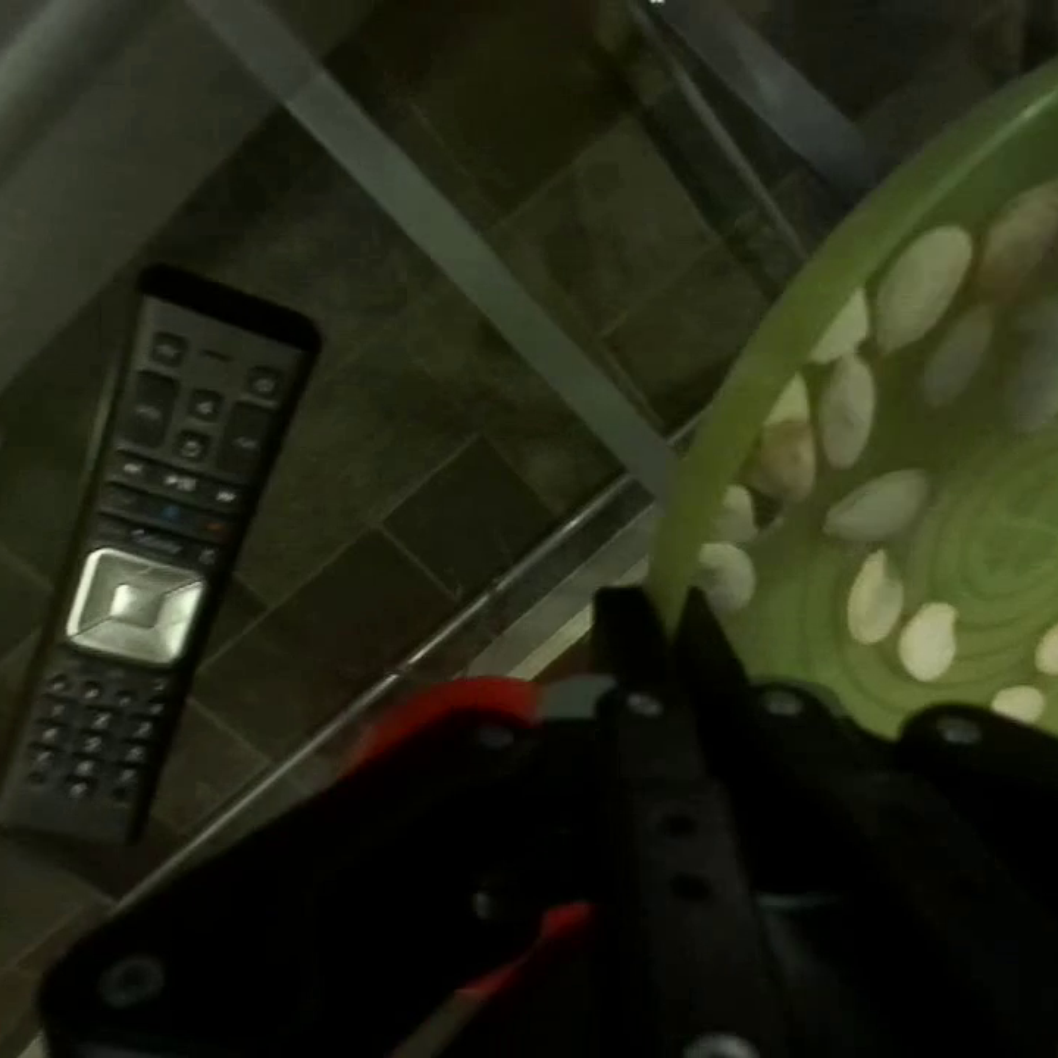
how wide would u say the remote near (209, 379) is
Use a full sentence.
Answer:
The real-world width of the remote near (209, 379) is close to 45 mm.
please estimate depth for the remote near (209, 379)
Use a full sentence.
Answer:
The distance from the camera to the remote near (209, 379) is 294 mm.
